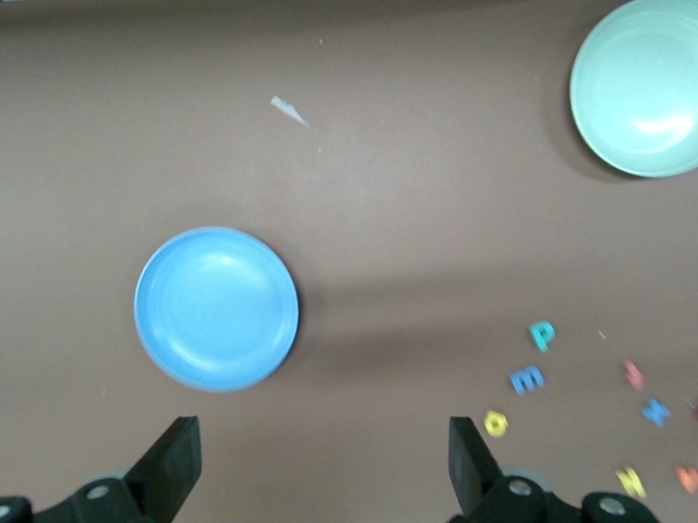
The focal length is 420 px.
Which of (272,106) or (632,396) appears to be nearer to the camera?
(272,106)

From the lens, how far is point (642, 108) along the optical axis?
49.0 centimetres

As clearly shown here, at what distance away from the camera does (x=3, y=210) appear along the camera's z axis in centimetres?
52.0

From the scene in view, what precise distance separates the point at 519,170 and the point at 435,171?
101 millimetres

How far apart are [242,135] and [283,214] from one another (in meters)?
0.105

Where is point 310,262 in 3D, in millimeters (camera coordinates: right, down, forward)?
(-52, -5, 523)

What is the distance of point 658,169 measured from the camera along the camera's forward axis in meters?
0.490

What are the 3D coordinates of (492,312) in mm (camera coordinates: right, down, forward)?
(175, 57, 528)

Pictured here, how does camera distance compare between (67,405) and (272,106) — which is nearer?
(272,106)

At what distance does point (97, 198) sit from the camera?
1.696 feet

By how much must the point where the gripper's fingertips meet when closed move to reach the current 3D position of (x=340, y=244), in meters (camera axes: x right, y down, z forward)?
(-0.004, -0.089, 0.356)

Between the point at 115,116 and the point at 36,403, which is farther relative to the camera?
the point at 36,403

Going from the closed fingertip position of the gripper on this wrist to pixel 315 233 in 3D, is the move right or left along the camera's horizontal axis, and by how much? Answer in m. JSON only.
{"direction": "left", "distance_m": 0.035}

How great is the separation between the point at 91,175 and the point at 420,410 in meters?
0.505

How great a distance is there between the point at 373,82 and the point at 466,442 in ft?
1.509

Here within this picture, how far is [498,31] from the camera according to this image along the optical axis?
490mm

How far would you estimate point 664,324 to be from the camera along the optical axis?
0.528 m

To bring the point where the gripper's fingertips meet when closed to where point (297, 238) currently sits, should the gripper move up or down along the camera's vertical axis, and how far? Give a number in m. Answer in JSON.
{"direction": "up", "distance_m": 0.097}

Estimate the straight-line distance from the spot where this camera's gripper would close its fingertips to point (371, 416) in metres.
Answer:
0.404

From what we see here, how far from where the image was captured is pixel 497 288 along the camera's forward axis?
0.524 metres

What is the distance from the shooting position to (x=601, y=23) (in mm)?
466

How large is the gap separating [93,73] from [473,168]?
470 millimetres

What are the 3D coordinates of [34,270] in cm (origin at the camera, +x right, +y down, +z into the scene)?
(-40.1, 0.6, 52.8)

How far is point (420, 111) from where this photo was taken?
50.2 centimetres

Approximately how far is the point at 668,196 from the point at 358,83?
40.0 cm
